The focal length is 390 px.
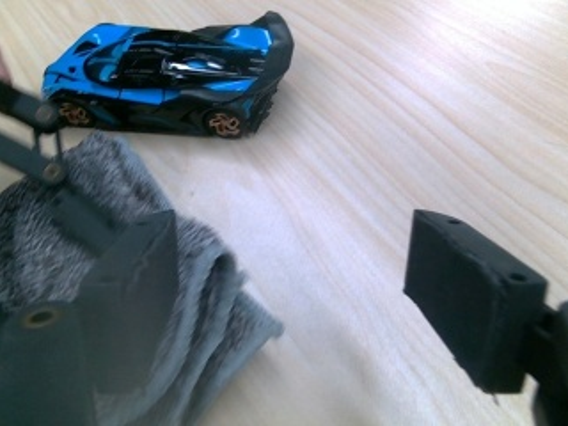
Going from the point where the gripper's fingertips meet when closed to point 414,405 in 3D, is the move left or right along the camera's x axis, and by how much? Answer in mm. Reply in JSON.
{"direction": "right", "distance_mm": 46}

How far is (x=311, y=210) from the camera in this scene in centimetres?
18.9

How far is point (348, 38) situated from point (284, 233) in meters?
0.147

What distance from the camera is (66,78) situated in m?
0.213

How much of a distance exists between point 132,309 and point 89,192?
10.1 cm

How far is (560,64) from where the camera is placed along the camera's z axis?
0.233 meters

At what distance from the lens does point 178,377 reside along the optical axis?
0.125m

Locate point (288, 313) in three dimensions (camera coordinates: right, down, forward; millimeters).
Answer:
(2, 42, 164)

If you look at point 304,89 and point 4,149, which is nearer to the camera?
point 4,149

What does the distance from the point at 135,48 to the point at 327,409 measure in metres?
0.205

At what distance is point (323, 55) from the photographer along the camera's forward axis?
0.245 meters

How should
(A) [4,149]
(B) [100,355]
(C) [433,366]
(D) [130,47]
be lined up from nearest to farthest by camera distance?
(B) [100,355]
(A) [4,149]
(C) [433,366]
(D) [130,47]

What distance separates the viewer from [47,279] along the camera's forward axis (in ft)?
0.453

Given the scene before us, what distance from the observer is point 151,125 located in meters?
0.211

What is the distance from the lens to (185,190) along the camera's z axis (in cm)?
19.7

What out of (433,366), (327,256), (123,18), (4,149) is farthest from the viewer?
(123,18)

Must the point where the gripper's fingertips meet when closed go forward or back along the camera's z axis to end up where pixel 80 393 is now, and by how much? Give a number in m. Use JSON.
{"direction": "back", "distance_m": 0.067}

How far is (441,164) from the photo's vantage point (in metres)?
0.200

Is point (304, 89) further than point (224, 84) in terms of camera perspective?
Yes

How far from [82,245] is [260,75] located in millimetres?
117

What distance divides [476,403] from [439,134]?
0.130 m

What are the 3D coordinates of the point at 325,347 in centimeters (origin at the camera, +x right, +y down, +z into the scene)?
(1.7, 5.4, 15.7)

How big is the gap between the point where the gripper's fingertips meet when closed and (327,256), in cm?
6.8

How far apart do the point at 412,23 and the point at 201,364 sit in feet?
0.802

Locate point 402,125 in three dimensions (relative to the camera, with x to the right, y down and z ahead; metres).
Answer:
(0.064, -0.048, 0.214)

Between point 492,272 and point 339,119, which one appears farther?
point 339,119

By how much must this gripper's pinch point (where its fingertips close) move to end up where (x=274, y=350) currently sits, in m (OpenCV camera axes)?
(-0.006, 0.049, 0.044)
